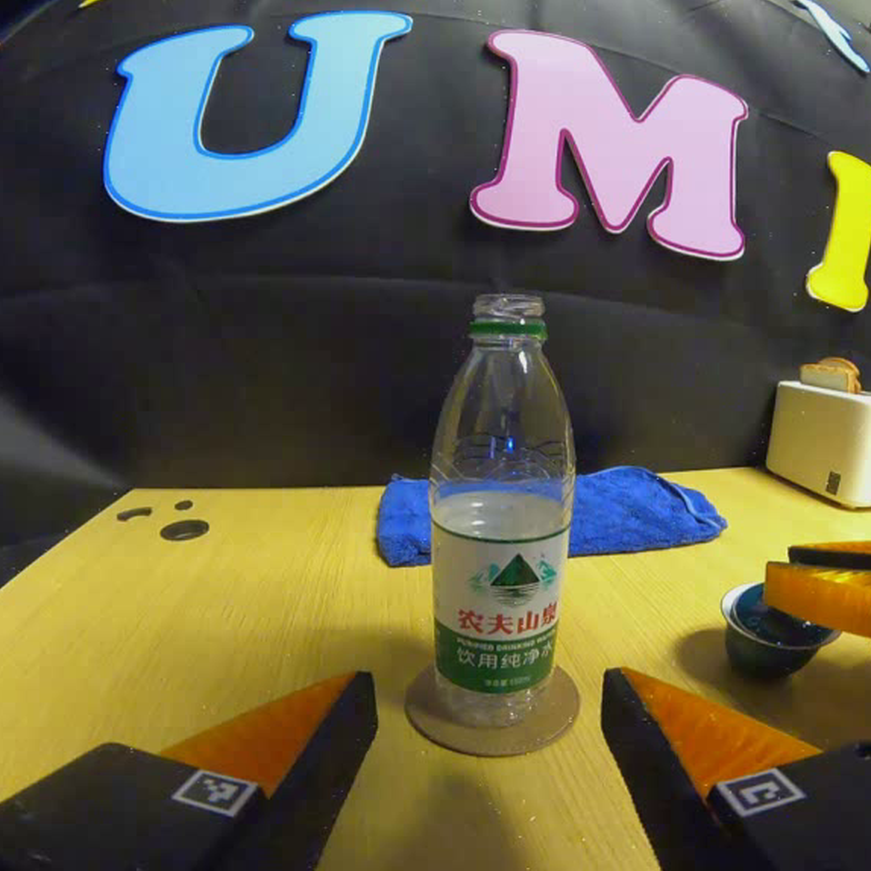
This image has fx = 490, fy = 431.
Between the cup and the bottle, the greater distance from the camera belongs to the cup.
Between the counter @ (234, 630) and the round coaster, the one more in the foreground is the round coaster.
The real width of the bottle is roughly 5.5 cm.
